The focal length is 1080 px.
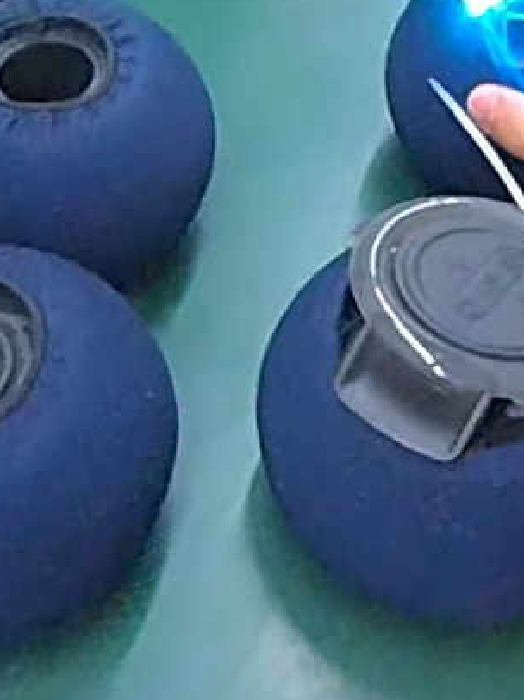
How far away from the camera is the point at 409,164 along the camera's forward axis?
0.50 meters

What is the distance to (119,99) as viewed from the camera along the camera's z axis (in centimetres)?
43.0

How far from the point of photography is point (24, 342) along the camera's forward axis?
37.0 cm

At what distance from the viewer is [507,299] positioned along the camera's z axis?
0.36m

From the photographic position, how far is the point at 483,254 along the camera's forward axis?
1.201ft

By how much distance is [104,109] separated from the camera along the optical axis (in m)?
0.43

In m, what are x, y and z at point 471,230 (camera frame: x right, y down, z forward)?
(0.073, -0.042, 0.371)

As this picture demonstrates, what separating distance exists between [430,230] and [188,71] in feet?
0.54

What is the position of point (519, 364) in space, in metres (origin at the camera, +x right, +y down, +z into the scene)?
(0.081, 0.004, 0.342)

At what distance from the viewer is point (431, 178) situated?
50.1 centimetres

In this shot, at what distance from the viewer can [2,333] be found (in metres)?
0.37

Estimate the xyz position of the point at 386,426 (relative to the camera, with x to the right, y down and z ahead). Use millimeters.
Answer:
(39, 23, 340)

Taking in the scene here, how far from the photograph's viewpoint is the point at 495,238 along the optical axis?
370mm
